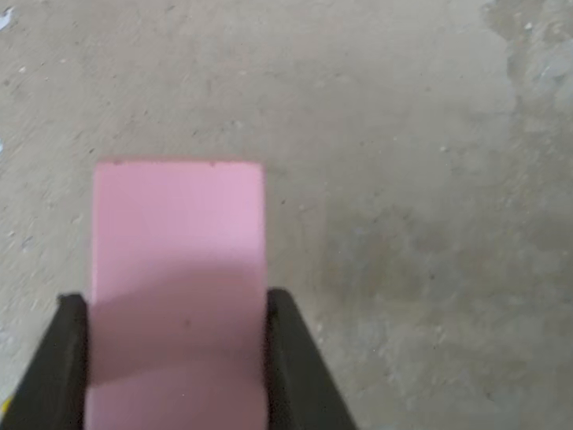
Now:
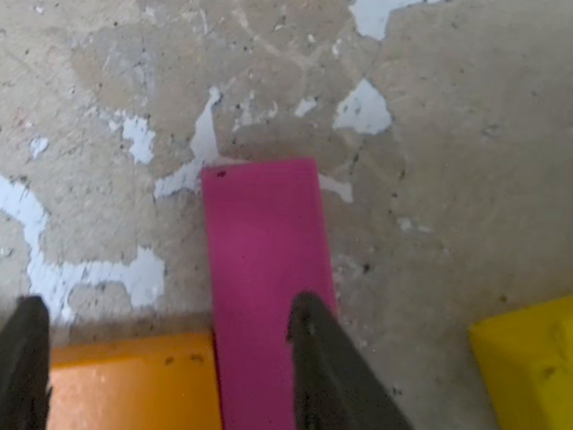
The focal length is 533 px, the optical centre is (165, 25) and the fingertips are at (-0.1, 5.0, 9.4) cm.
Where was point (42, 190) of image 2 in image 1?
out of view
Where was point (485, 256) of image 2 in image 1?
[34, 333]
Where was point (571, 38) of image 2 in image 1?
[70, 158]
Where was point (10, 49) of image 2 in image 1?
out of view
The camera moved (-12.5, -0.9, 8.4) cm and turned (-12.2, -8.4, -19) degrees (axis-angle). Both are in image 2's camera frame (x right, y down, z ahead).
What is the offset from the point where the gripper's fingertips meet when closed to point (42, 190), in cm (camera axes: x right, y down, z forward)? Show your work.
Match in image 1: out of view, so can't triangulate
Depth: about 15.1 cm
Right of the camera: about -3.5 cm
Down from the camera: about 4.4 cm
Offset = (right, down, depth) - fingertips = (-3.5, 4.4, 15.1) - (-0.1, 5.0, 9.4) = (-3.4, -0.6, 5.7) cm
Between the fingers? no
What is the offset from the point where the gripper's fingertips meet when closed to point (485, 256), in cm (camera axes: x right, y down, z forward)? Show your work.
Match in image 1: (34, 333)
Lens distortion: small
Corrected for the turn = (34, 333) rotated by (12.2, 8.4, 19) degrees = (56, 152)
Disparity in x = 56 - 485 = -429 px
Pixels from centre = 56 - 165 = -109 px
Depth = (focal length * move right - pixels from centre * move ahead) / disparity = (533 * (-12.5) - (-109) * 8.4) / (-429) = (-6662.5 - (-915.6)) / (-429) = -5746.9 / (-429) = 13.4 cm
Right of the camera: about 8.1 cm
Down from the camera: about 5.5 cm
Offset = (right, down, depth) - fingertips = (8.1, 5.5, 13.4) - (-0.1, 5.0, 9.4) = (8.2, 0.5, 4.0) cm
Between the fingers? no
